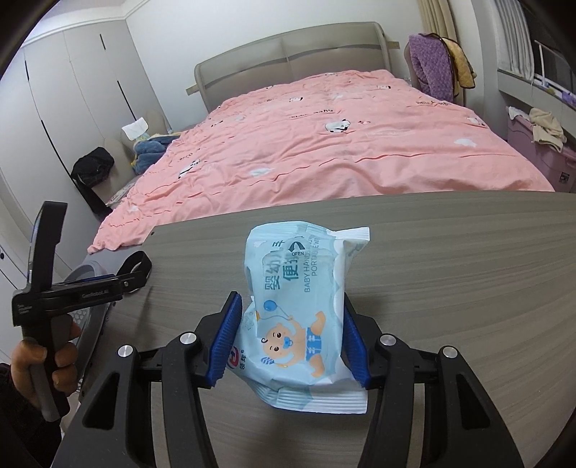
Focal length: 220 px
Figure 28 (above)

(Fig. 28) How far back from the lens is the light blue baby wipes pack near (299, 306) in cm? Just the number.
9.8
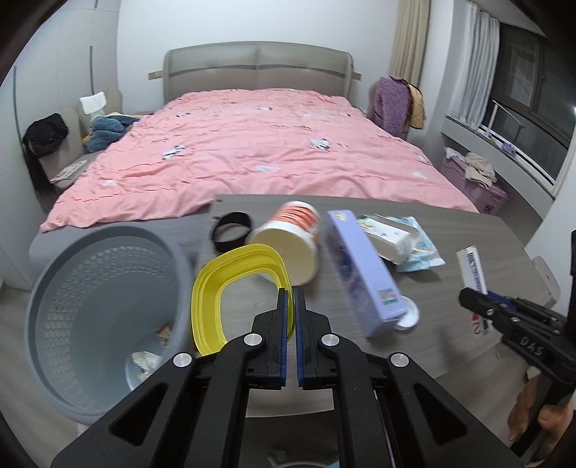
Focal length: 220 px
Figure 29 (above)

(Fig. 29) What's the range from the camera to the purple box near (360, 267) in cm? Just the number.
21.0
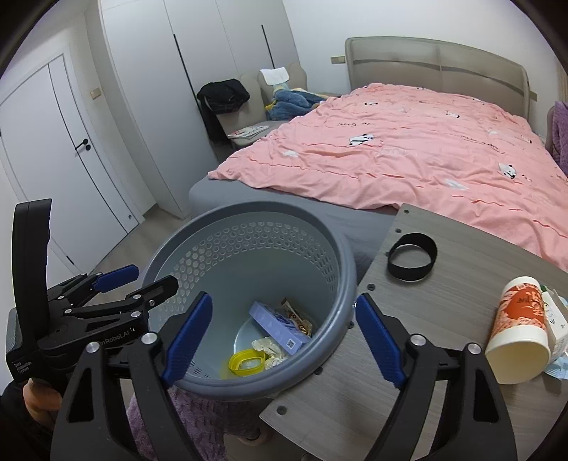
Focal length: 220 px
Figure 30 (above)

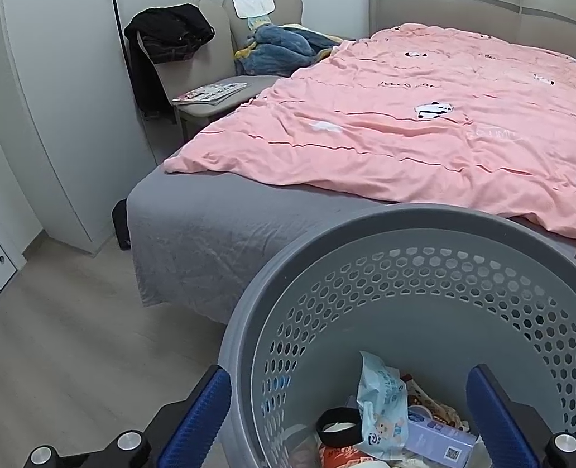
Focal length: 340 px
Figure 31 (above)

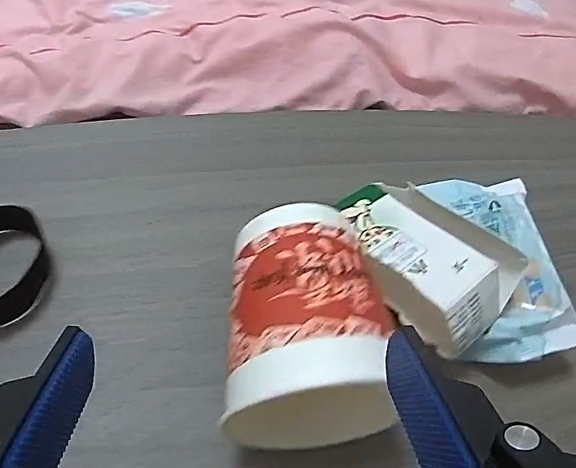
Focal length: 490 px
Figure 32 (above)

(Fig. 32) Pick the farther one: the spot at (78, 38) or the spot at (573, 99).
spot at (573, 99)
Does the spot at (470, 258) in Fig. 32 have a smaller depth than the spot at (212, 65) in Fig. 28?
yes
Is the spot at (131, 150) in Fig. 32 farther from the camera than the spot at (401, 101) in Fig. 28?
no
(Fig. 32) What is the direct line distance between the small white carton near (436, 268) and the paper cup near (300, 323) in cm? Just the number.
7.4
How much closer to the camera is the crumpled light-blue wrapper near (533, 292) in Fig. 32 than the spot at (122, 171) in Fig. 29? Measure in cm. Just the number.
39.1
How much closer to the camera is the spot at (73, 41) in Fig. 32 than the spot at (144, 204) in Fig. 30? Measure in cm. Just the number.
132.5
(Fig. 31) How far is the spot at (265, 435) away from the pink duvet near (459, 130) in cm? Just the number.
67.3
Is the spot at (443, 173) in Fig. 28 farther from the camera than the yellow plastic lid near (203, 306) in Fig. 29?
yes
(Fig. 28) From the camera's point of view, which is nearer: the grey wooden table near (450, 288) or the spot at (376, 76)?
grey wooden table near (450, 288)
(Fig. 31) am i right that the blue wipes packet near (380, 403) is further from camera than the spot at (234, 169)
no
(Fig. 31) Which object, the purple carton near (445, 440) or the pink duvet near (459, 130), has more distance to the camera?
pink duvet
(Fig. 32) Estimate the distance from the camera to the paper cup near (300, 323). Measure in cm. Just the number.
15.6
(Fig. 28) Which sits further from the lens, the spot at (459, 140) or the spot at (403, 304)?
spot at (459, 140)
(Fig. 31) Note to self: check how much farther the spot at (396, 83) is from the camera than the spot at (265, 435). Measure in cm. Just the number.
75.5
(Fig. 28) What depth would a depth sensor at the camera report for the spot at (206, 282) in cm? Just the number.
21.0
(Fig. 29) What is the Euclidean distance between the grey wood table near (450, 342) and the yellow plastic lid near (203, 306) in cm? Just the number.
26.7
